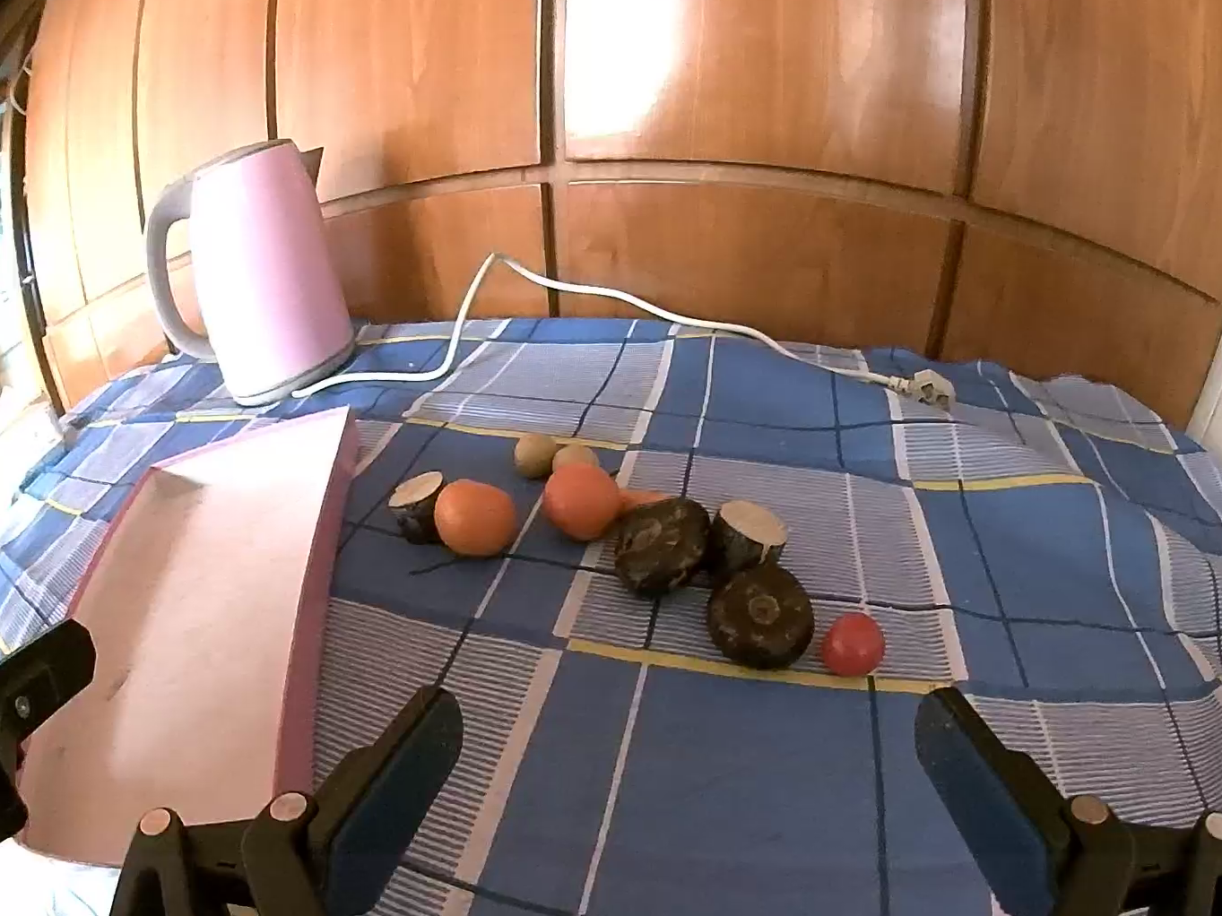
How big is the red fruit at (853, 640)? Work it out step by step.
Real size ≈ 2.4 cm
Edges: (853, 612), (853, 676)
Size in pixels = 676 − 612 = 64 px
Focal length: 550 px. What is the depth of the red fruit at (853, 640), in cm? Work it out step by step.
Depth = focal length × real size ÷ size in pixels = 550 × 2.4 ÷ 64 = 20.6 cm
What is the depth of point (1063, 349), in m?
0.451
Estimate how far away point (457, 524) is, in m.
0.233
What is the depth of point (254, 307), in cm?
33.3
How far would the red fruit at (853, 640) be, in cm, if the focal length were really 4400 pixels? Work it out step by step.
Depth = focal length × real size ÷ size in pixels = 4400 × 2.4 ÷ 64 = 165.0 cm
